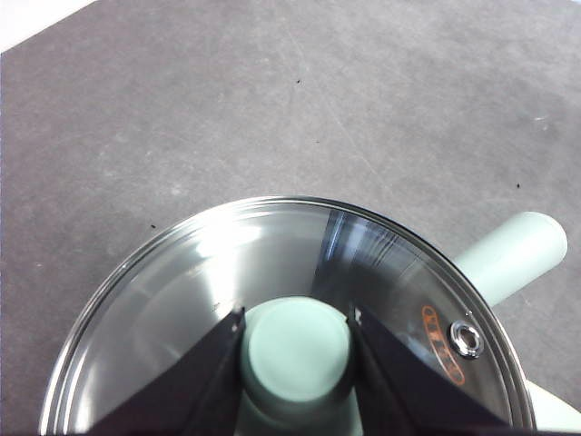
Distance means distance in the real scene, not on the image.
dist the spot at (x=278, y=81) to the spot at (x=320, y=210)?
304 mm

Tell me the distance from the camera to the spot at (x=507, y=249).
204 mm

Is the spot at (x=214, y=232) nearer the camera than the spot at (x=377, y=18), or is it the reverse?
the spot at (x=214, y=232)

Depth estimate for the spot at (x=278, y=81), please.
443 mm

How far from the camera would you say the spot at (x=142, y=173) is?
365 mm

